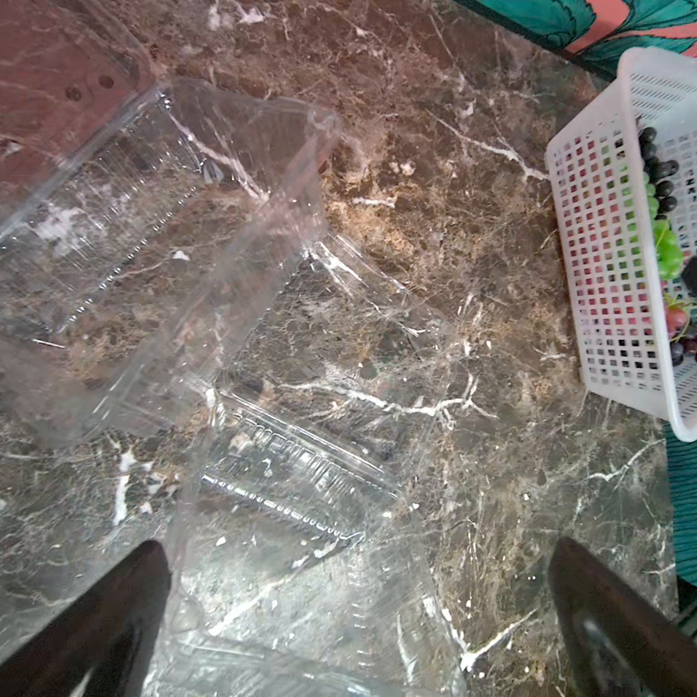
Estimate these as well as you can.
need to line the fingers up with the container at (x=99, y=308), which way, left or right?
left
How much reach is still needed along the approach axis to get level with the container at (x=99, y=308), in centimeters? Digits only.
14.8
